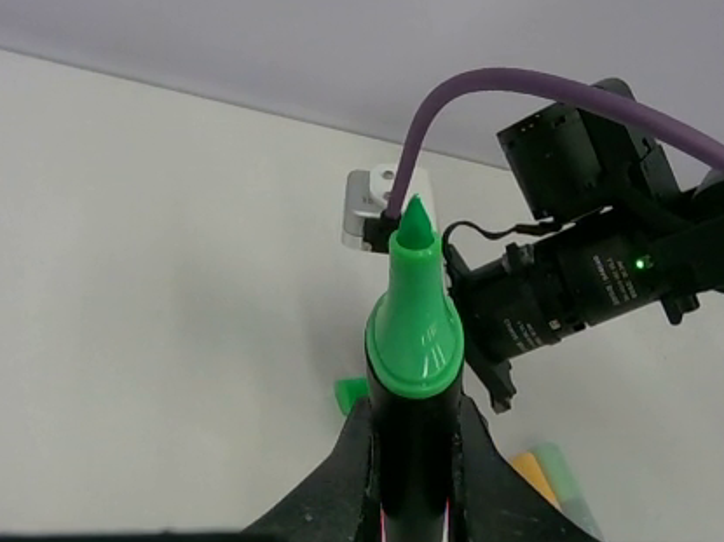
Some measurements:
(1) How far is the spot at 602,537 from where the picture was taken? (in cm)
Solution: 44.7 cm
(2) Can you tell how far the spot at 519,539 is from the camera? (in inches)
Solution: 2.9 in
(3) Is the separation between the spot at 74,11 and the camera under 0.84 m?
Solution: yep
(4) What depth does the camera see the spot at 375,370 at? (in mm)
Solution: 114 mm
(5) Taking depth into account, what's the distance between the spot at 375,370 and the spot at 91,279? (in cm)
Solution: 38.9 cm
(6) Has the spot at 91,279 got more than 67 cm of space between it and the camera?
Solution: nope
